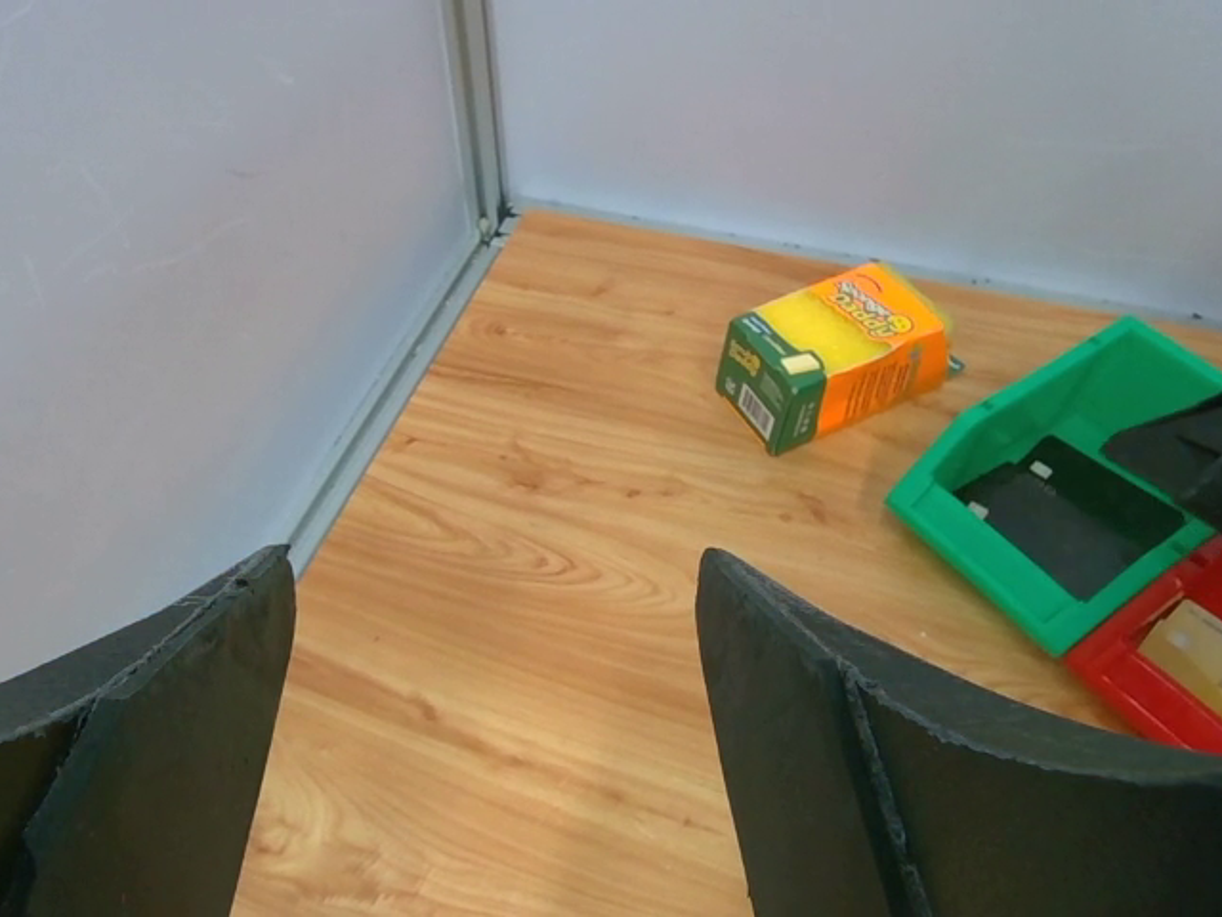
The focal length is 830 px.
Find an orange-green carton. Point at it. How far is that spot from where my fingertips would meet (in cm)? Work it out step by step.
Where the fingertips would meet: pixel (494, 563), depth: about 14.9 cm
Orange-green carton: pixel (835, 354), depth: about 50.6 cm
Ahead = object depth - fingertip depth = 50.6 - 14.9 = 35.7 cm
Right of the fingertips: about 20.7 cm
Down from the fingertips: about -8.7 cm
Straight-line distance = sqrt(ahead^2 + right^2 + down^2) = sqrt(35.7^2 + 20.7^2 + (-8.7)^2) = 42.2 cm
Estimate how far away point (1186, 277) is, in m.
0.589
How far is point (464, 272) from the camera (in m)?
0.706
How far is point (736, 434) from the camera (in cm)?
56.0
